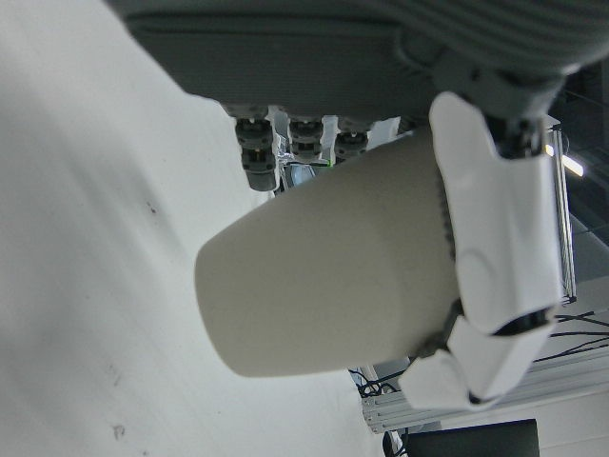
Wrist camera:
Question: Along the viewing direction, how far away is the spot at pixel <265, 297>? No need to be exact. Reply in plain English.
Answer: Roughly 12 cm from the viewpoint.

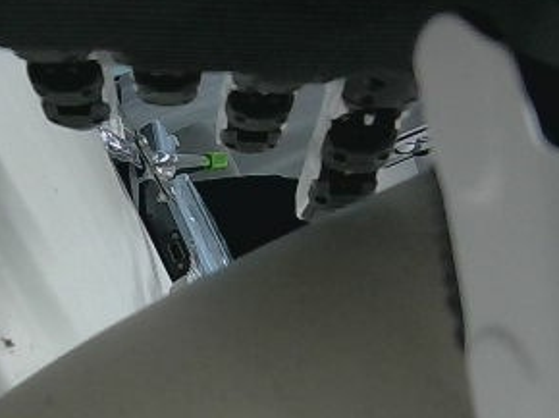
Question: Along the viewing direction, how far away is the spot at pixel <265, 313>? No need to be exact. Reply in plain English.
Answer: Roughly 14 cm from the viewpoint.

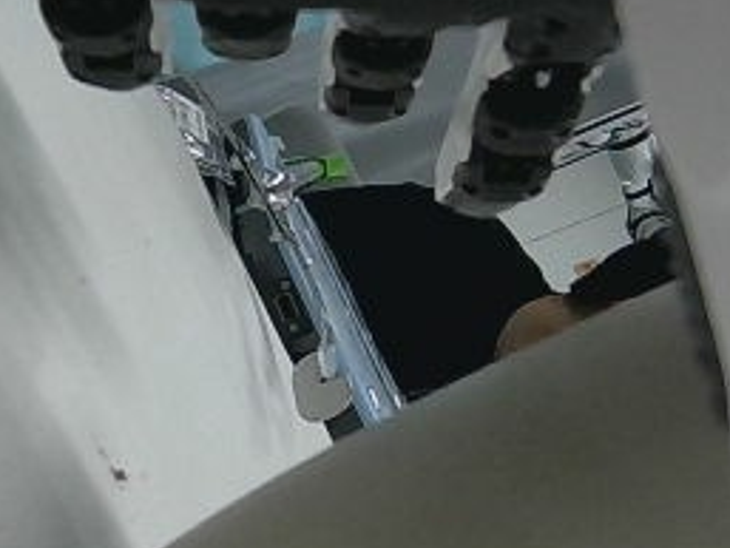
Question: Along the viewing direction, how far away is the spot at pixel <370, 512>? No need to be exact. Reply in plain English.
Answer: Roughly 17 cm from the viewpoint.

